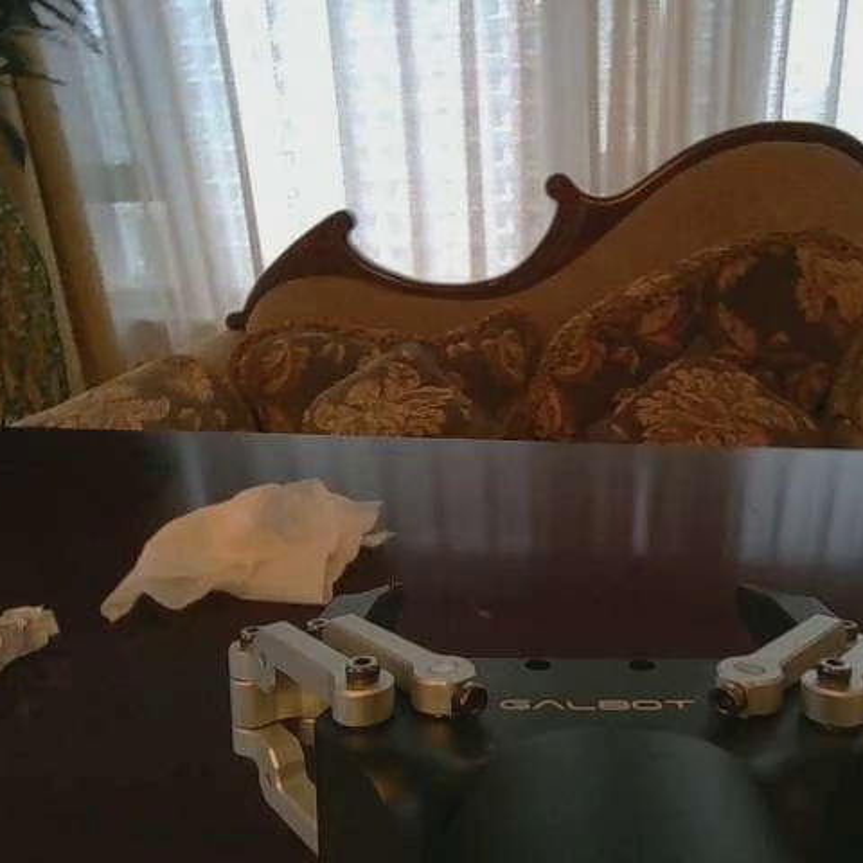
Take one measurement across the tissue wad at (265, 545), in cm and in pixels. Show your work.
Physical span: about 14.6 cm
Edge pixels: (138, 556), (391, 536)
Apparent span = sqrt((391 - 138)^2 + (556 - 536)^2) = 254 px
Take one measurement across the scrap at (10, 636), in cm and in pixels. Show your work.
Physical span: about 2.4 cm
Edge pixels: (4, 612), (16, 659)
Apparent span = sqrt((16 - 4)^2 + (659 - 612)^2) = 49 px
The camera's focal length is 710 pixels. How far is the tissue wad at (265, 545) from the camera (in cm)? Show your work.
Depth = focal length * physical span / apparent span = 710 * 14.6 / 254 = 40.8 cm
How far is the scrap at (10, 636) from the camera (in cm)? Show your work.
Depth = focal length * physical span / apparent span = 710 * 2.4 / 49 = 34.8 cm
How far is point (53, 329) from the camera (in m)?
1.928
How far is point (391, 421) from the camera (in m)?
1.434
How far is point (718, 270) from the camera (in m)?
1.474
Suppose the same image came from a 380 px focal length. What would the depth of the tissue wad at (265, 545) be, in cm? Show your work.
Depth = focal length * physical span / apparent span = 380 * 14.6 / 254 = 21.8 cm
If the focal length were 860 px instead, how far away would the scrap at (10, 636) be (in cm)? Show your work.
Depth = focal length * physical span / apparent span = 860 * 2.4 / 49 = 42.1 cm
